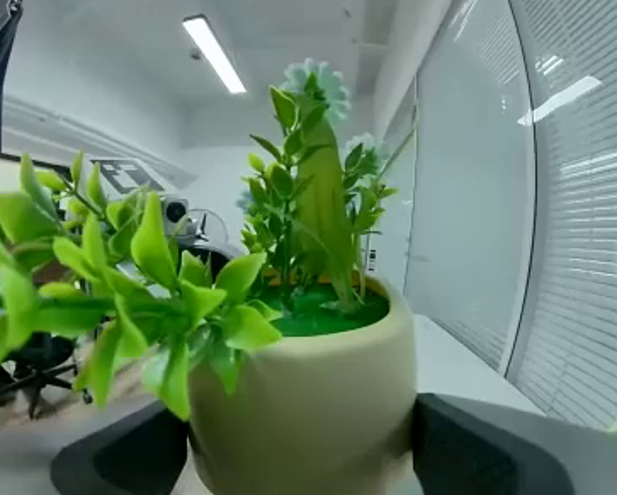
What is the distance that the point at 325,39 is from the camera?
7.253ft

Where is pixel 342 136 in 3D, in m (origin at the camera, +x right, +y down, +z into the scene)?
(0.447, -1.451, 3.219)

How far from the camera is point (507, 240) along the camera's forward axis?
0.640 meters

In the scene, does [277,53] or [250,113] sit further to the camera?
[250,113]

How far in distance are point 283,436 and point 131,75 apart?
3385 millimetres

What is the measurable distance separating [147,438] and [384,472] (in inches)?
3.49

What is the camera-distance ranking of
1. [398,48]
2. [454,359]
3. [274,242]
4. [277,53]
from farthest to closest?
[277,53]
[398,48]
[454,359]
[274,242]

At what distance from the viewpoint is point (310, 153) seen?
11.3cm

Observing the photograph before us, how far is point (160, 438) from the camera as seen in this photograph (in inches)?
2.69

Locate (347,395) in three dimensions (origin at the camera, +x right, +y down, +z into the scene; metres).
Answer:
(0.012, 0.044, 0.069)

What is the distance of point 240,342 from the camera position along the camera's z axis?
67 mm

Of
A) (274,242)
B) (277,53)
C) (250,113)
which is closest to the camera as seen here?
(274,242)

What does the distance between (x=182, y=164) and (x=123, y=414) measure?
3994 mm

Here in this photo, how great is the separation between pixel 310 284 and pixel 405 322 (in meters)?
0.049

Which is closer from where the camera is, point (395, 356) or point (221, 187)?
point (395, 356)

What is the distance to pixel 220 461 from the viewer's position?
0.241 ft

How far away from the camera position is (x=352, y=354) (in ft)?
0.230

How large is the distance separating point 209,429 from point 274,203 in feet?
0.316

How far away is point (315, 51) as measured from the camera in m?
2.416

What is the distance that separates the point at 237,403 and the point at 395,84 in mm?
2495

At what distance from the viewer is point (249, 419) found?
0.067 m

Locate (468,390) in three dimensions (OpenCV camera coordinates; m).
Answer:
(0.368, 0.321, 0.482)
